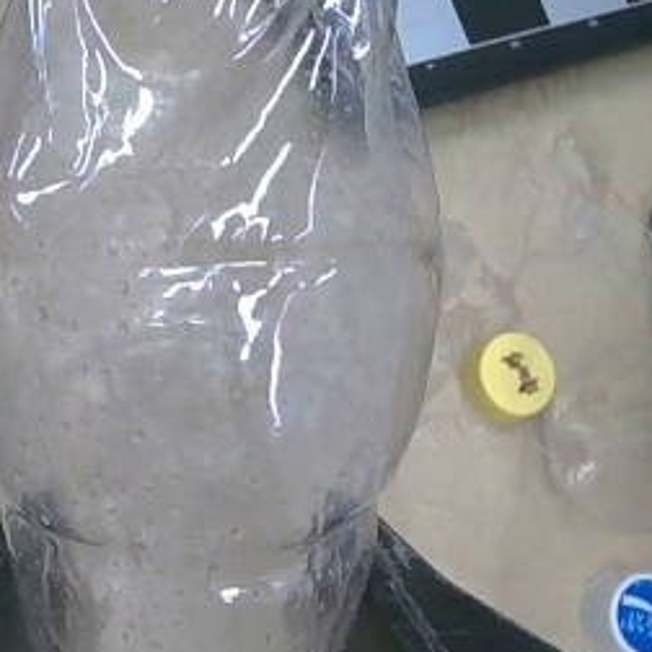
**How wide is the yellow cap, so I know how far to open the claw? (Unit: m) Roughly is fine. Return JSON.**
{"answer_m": 0.03}

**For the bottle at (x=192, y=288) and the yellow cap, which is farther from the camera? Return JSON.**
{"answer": "yellow cap"}

